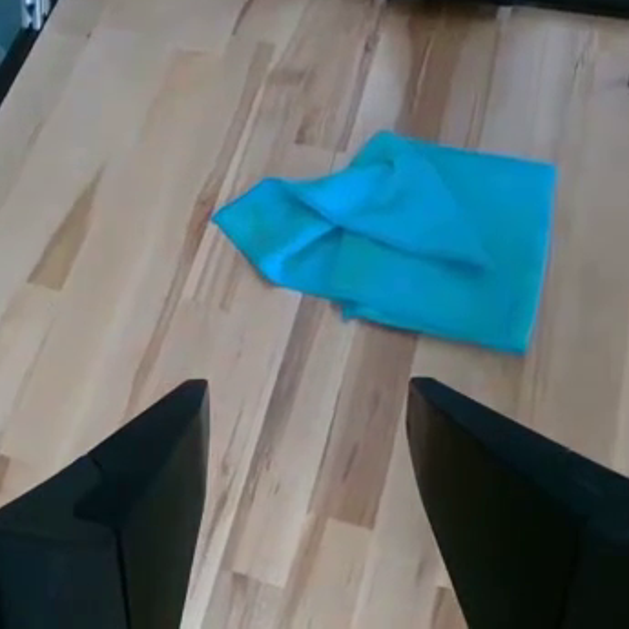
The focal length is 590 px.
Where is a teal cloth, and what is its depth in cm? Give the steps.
Location: (403, 237)
Endpoints: (234, 199), (547, 262)
Size in pixels = sqrt((547 - 234)^2 + (262 - 199)^2) = 319 px
Actual size: about 23.2 cm
Distance from the camera = focal length * actual size / size in pixels = 590 * 23.2 / 319 = 42.9 cm
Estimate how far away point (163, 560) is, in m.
0.074
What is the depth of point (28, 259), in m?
0.473
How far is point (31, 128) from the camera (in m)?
0.521
